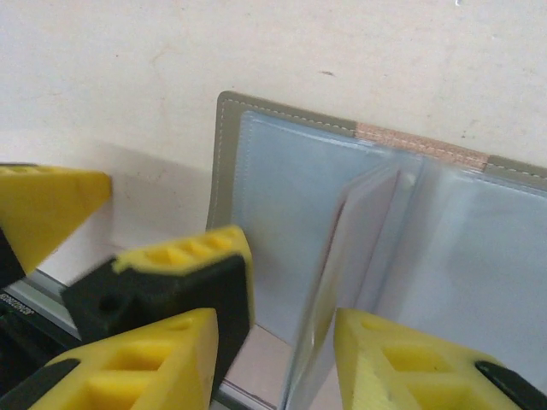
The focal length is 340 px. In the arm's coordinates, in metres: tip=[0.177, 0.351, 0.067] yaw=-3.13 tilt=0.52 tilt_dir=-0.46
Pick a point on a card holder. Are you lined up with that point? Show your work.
Card holder: pixel (282, 171)
Where the gripper would land: (331, 262)
Error right in the picture: about -0.023 m
Error up in the picture: about 0.035 m
Picture right, in the arm's axes = (cos(yaw), sin(yaw)) = (cos(-3.13), sin(-3.13)) = (-1.000, -0.012)
Picture up, in the arm's axes = (-sin(yaw), cos(yaw)) = (0.012, -1.000)
Move = error right * picture right + error up * picture up = -0.023 * (-1.000, -0.012) + 0.035 * (0.012, -1.000) = (0.023, -0.035) m
Target = tip + move = (0.177, 0.351) + (0.023, -0.035) = (0.200, 0.316) m
Distance to move = sqrt(0.023^2 + (-0.035)^2) = 0.042 m
Lined up (within 0.02 m)? 0.042 >= 0.02, so no
